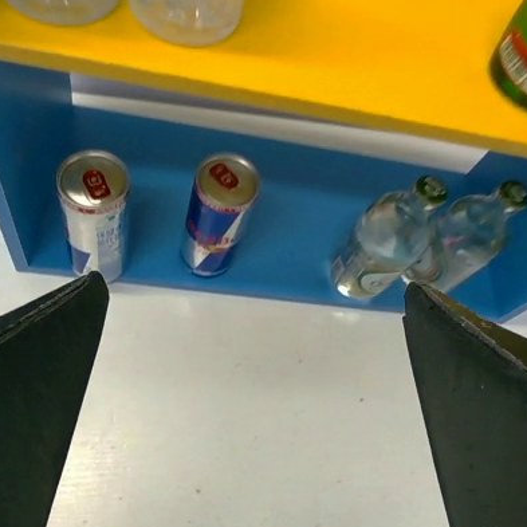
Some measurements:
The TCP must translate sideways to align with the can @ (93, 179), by 128 mm left.
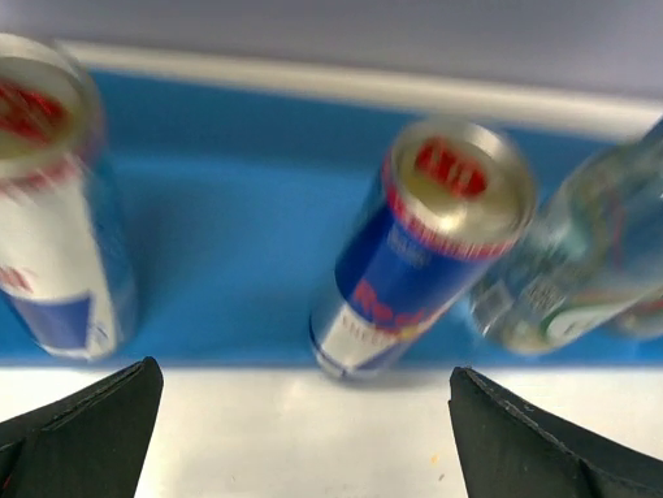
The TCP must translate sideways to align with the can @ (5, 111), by 80 mm left.
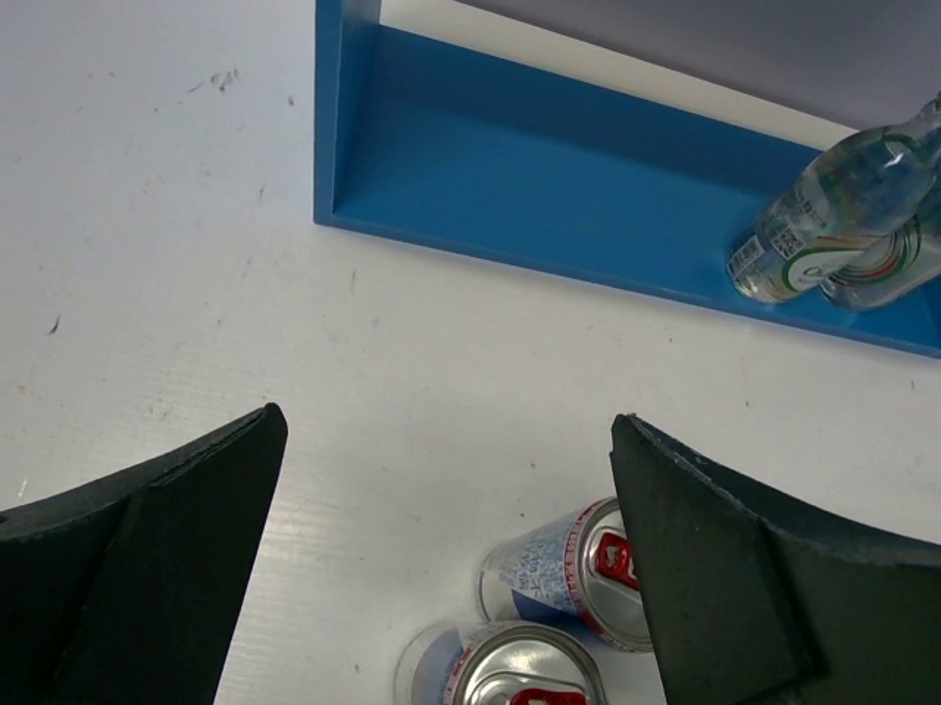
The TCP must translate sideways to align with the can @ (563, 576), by 39 mm right.
